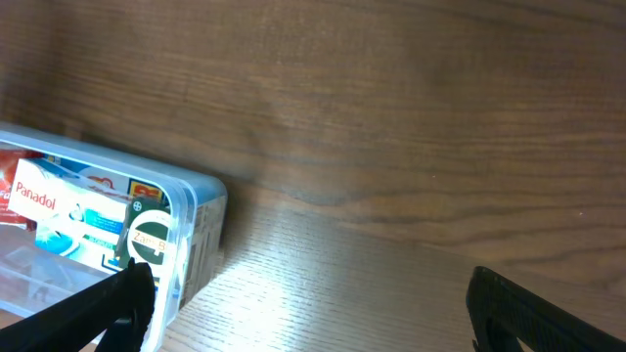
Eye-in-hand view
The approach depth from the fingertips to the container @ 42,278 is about 17.4 cm.
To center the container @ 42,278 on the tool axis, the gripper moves 27.4 cm left and 15.8 cm down.
